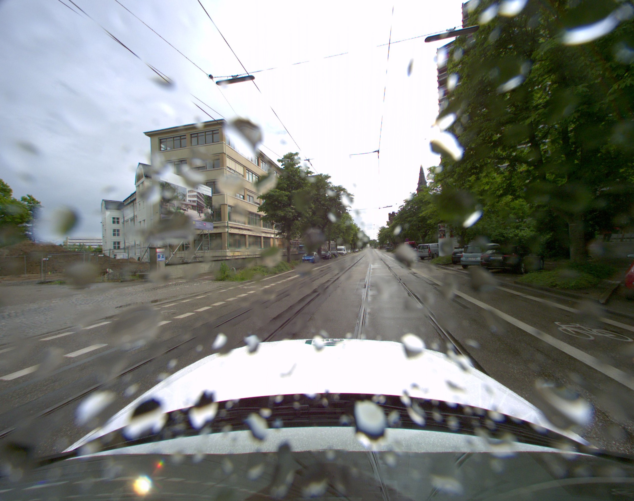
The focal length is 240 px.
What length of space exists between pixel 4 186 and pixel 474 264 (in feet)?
151

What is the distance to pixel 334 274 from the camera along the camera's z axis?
14.7 m

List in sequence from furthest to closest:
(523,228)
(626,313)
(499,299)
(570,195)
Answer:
(523,228), (570,195), (499,299), (626,313)

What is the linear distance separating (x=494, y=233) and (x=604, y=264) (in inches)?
633

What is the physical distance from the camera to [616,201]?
43.5 ft

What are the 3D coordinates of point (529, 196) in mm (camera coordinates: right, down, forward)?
(11917, -2995, 13605)

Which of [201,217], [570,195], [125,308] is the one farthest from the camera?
[201,217]

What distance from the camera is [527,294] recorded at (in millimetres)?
7356

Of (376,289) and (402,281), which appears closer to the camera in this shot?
(376,289)

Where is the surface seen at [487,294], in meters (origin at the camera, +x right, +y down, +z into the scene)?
(5.22, 1.39, 7.45)

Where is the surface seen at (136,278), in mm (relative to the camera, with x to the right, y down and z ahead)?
(-11727, 1823, 15009)

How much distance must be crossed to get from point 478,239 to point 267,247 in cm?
3967

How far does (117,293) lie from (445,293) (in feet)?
42.9

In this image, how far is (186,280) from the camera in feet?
46.5

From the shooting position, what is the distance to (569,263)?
33.0 feet

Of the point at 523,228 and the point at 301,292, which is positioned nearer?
the point at 301,292

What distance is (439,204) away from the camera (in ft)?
83.2

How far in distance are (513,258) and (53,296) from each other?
20399 millimetres

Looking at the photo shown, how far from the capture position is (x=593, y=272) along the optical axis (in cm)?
938

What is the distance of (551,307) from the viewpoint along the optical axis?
5.63m

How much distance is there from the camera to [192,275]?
53.8 feet

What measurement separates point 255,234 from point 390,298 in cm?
3996
